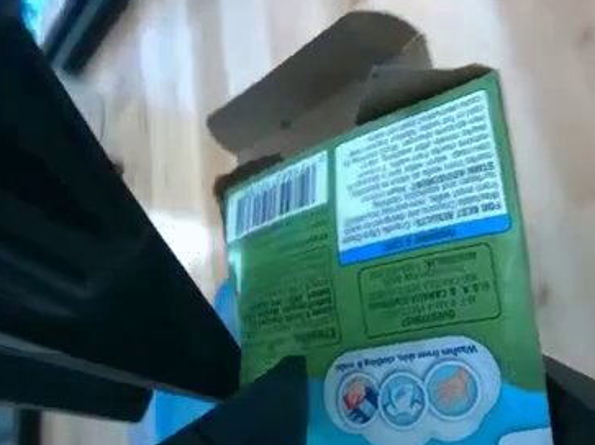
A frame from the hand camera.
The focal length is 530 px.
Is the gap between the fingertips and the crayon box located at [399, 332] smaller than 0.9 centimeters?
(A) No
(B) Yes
(A)
